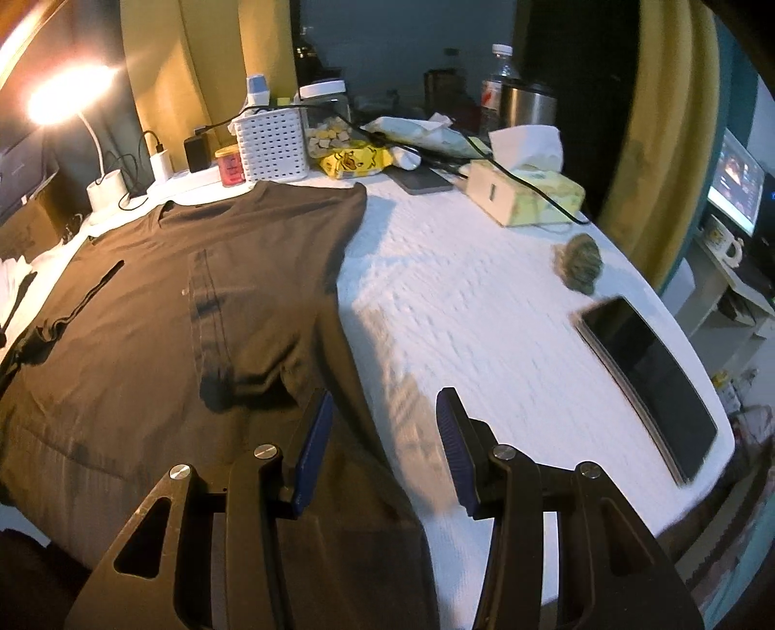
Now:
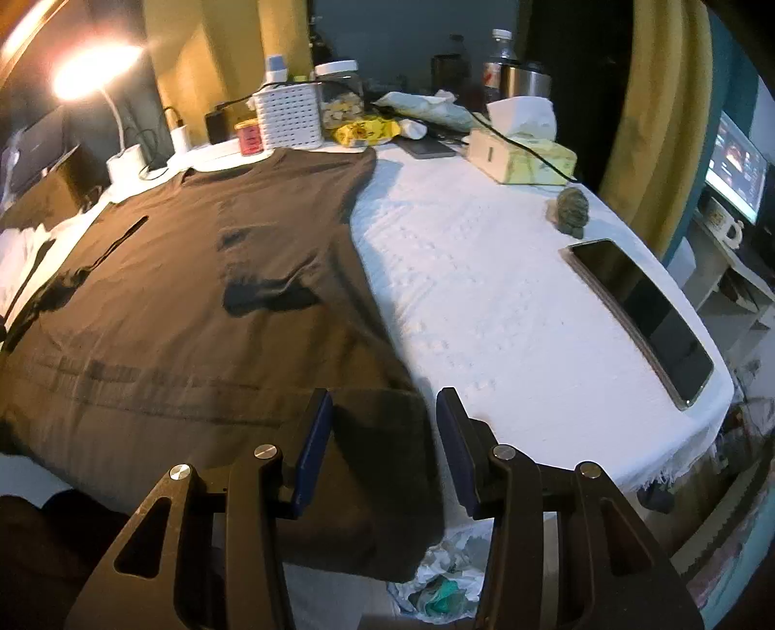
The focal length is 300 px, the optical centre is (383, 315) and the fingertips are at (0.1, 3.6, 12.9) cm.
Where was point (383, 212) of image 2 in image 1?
[374, 273]
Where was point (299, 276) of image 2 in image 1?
[280, 375]
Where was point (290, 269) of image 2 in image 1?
[270, 359]
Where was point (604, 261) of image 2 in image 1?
[614, 322]
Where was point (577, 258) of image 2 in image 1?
[588, 327]
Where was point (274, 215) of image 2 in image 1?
[254, 275]
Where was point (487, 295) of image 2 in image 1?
[491, 387]
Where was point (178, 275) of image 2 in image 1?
[153, 348]
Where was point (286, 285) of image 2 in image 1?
[265, 382]
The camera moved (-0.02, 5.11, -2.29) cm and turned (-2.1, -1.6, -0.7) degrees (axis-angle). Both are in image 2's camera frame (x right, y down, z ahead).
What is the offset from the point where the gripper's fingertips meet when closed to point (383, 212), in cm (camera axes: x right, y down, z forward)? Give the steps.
Match in image 1: (374, 273)
Lens distortion: too large to triangulate
Estimated depth ≈ 26.5 cm
Right of the camera ≈ 0.0 cm
Down from the camera ≈ -9.5 cm
Offset = (right, down, depth) - fingertips = (0.0, -9.5, 26.5) - (0.1, 3.6, 12.9) = (-0.1, -13.1, 13.6) cm
Between the fingers? no
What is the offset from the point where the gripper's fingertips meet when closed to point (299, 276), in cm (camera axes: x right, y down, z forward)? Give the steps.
Match in image 1: (280, 375)
Lens distortion: small
Without the rotation = (280, 375) rotated by (2.1, 1.6, 0.7) degrees = (289, 362)
Parallax in y = 362 - 276 = 86 px
Pixels from centre = 362 - 315 = 47 px
Depth = (focal length * move down - pixels from centre * move ahead) / parallax = (300 * 5.11 - 47 * (-2.29)) / 86 = (1533 - (-107.63)) / 86 = 1640.63 / 86 = 19.1 cm
Right of the camera ≈ -5.6 cm
Down from the camera ≈ -2.6 cm
Offset = (right, down, depth) - fingertips = (-5.6, -2.6, 19.1) - (0.1, 3.6, 12.9) = (-5.7, -6.2, 6.2) cm
Between the fingers? no
